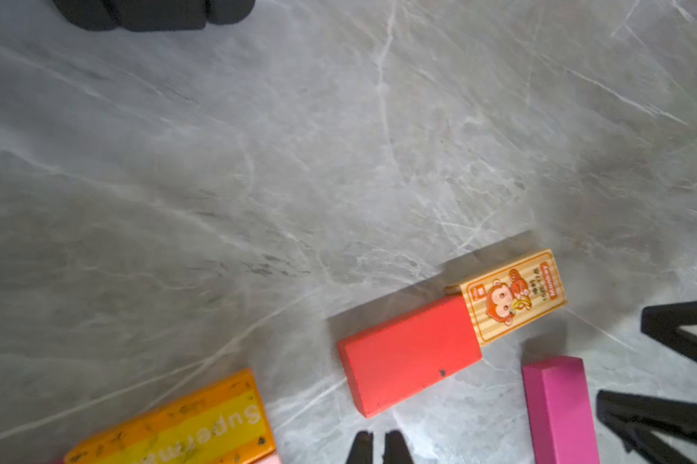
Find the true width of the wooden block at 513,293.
1.2 in

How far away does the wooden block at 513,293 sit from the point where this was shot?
6.7 in

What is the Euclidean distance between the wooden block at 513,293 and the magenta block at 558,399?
2.2 in

